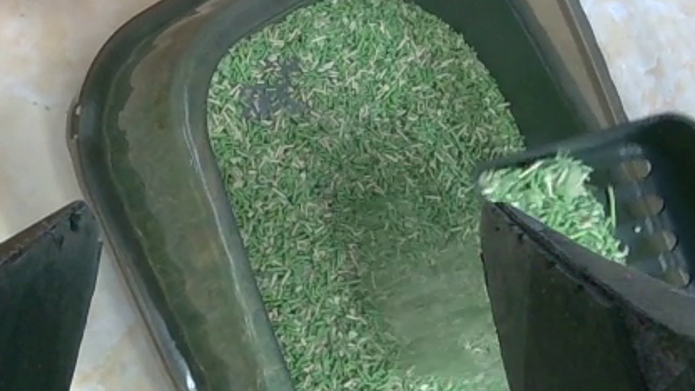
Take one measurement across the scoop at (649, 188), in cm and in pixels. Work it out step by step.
Real size ~ 5.9 cm
Endpoints: (626, 254), (676, 114)
Size in pixels = sqrt((676 - 626)**2 + (254 - 114)**2) = 149 px
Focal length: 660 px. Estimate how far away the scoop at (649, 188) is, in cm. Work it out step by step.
Distance from the camera = focal length * real size / size in pixels = 660 * 5.9 / 149 = 26.1 cm
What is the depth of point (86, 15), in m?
0.33
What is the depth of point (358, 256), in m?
0.33
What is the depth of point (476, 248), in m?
0.35
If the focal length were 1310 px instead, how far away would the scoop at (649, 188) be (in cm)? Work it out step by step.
Distance from the camera = focal length * real size / size in pixels = 1310 * 5.9 / 149 = 51.9 cm
